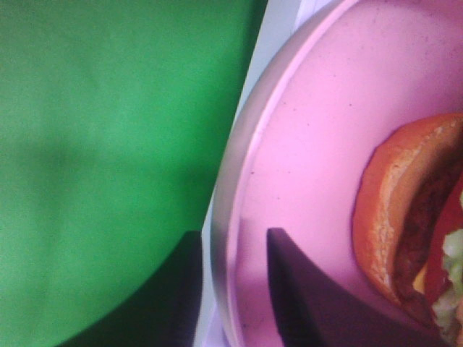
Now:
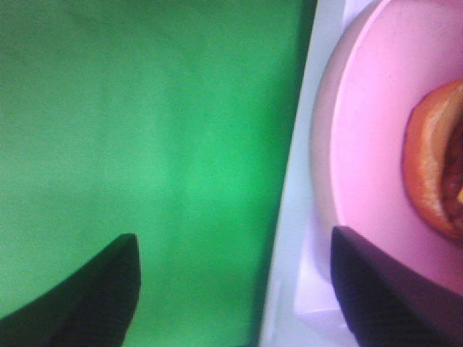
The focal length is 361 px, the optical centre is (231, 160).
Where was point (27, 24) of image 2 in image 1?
out of view
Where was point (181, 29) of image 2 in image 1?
[69, 11]
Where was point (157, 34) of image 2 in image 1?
[28, 15]
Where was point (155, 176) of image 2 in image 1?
[21, 214]
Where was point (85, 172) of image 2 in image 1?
out of view
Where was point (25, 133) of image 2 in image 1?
out of view
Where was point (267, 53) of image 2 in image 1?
[201, 55]
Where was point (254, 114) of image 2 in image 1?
[178, 134]
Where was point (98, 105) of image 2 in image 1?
out of view
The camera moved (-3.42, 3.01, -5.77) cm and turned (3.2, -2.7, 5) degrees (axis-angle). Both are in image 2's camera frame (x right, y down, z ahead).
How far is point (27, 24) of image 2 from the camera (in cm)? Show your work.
Same point in image 1: out of view, so can't triangulate
Depth by eye ≈ 17.7 cm
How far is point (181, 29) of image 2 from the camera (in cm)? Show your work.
Same point in image 1: (69, 11)
Lens distortion: small
Corrected for the turn = (69, 11) rotated by (-3.2, 2.7, -5) degrees = (81, 50)
Disparity in x = 81 - 181 = -100 px
Pixels from centre = 81 - 231 = -150 px
Depth = (focal length · move right - pixels from centre · move ahead) / disparity = (361 · (-3.42) - (-150) · (-5.77)) / (-100) = (-1234.62 - 865.5) / (-100) = -2100.12 / (-100) = 21.0 cm
